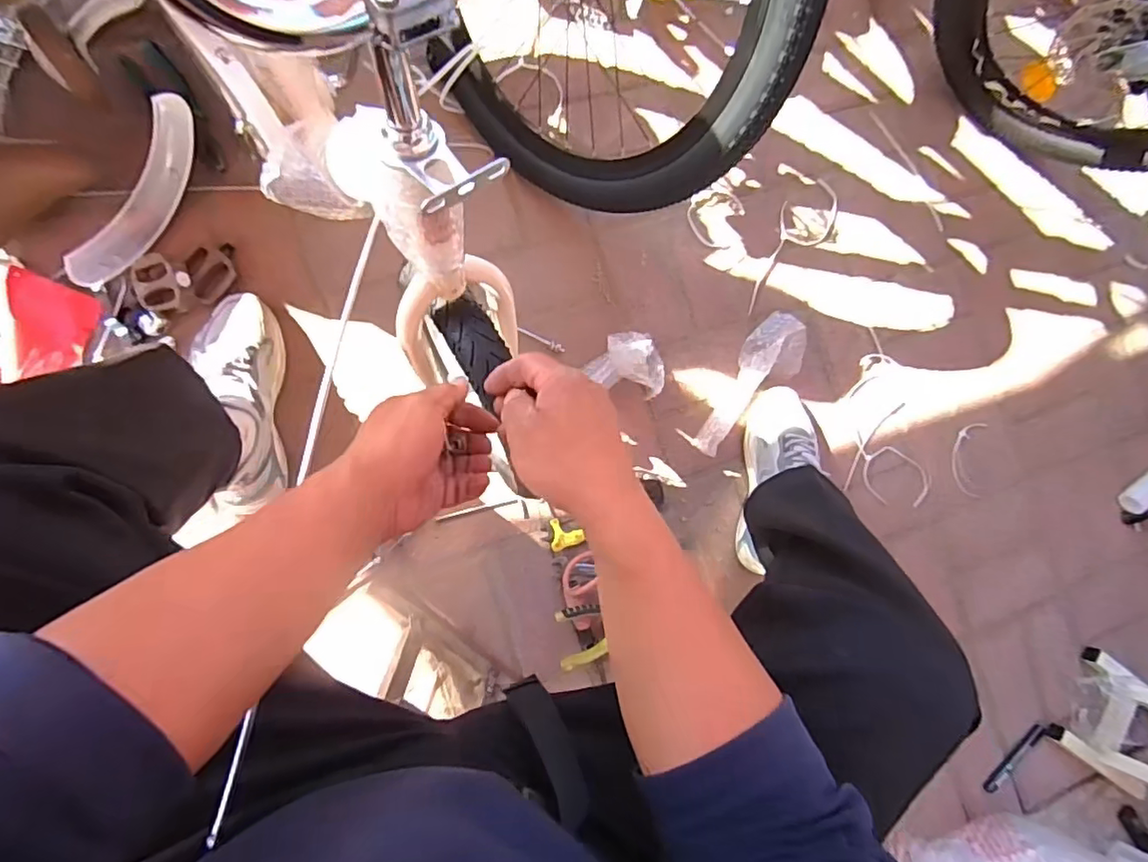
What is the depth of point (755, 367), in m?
0.867
